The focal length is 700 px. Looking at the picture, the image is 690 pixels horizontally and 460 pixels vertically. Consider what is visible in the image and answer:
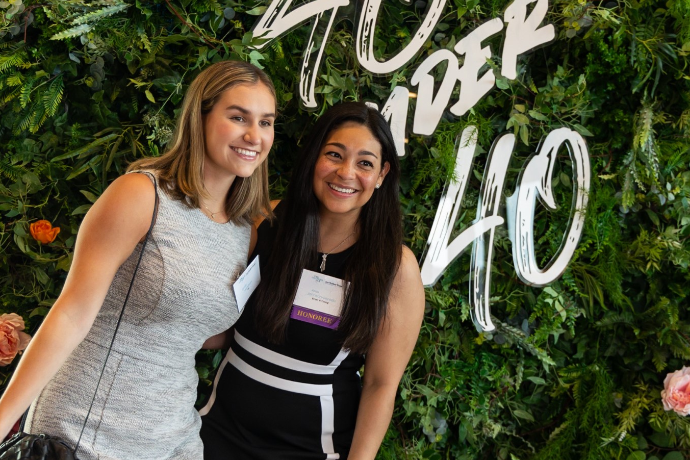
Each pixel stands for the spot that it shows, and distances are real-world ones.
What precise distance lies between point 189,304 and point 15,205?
0.70 m

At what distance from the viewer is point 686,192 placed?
7.14 ft

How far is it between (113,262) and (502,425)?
1354mm

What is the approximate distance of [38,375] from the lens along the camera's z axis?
143cm

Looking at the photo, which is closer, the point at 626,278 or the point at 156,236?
the point at 156,236

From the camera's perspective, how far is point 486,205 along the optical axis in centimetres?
218

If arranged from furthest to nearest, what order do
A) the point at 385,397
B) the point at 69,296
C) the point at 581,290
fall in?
the point at 581,290 → the point at 385,397 → the point at 69,296

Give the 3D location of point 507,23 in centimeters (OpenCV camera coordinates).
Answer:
(51, -65, 214)

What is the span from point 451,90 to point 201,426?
1.19m

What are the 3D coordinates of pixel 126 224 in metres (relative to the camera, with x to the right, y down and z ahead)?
(-0.45, -0.01, 1.51)

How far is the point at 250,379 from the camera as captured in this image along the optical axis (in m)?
1.83

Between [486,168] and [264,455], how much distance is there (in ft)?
3.50

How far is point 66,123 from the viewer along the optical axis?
1981 mm

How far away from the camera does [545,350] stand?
7.35 feet

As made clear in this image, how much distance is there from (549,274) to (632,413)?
1.70ft

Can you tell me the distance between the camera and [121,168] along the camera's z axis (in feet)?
6.53

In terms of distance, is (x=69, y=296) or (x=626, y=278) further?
(x=626, y=278)

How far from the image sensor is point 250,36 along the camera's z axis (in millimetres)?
1965

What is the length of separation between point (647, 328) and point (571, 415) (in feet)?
1.24

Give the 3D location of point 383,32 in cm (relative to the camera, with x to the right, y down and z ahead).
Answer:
(12, -60, 213)

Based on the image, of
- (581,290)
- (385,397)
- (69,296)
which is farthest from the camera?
(581,290)

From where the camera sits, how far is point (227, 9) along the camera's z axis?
2009 mm

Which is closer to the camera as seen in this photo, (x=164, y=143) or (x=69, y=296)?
(x=69, y=296)
